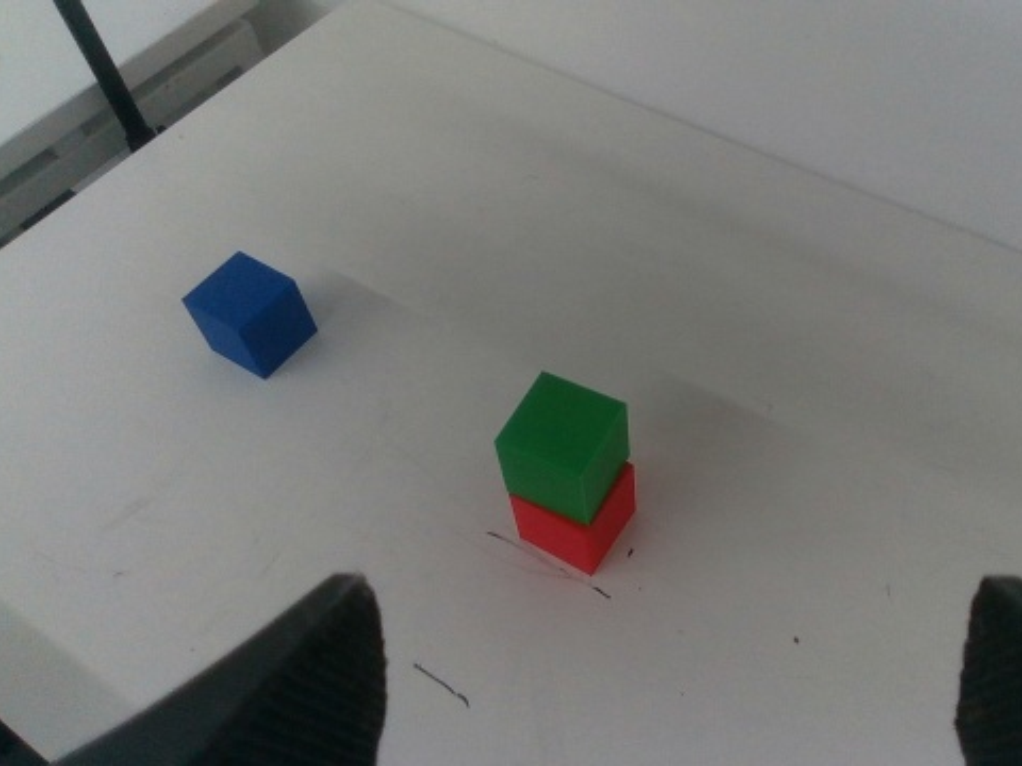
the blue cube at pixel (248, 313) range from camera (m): 0.60
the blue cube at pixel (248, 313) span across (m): 0.07
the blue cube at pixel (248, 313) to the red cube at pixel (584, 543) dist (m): 0.26
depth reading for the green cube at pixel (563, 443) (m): 0.47
